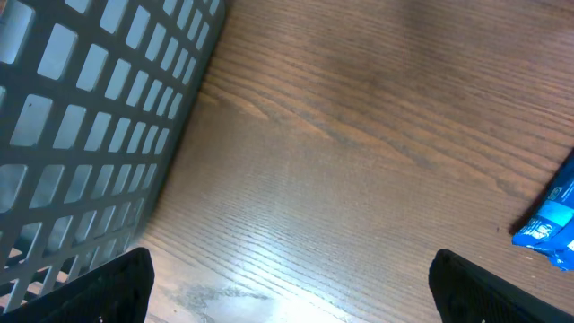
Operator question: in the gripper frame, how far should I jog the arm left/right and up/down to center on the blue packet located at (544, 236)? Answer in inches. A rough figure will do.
right by 9 in, down by 4 in
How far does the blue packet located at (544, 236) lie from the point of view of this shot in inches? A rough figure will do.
11 in
